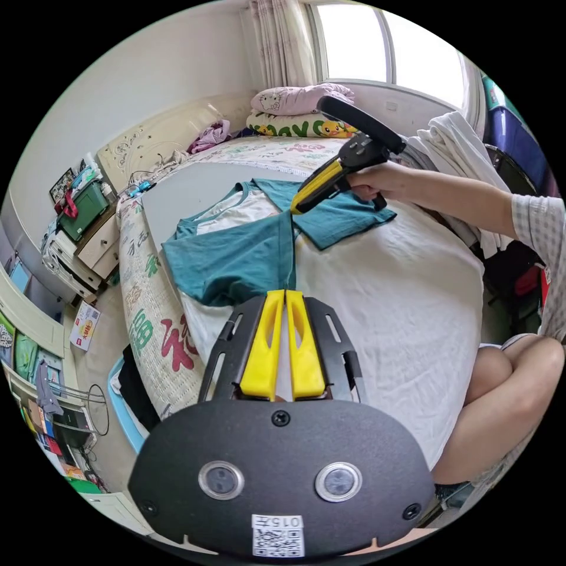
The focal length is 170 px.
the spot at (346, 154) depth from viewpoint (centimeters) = 17
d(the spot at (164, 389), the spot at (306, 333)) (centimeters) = 25
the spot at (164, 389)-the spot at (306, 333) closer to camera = spot at (306, 333)
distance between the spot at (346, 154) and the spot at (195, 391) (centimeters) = 37
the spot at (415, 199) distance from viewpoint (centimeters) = 18
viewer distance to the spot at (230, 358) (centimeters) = 7
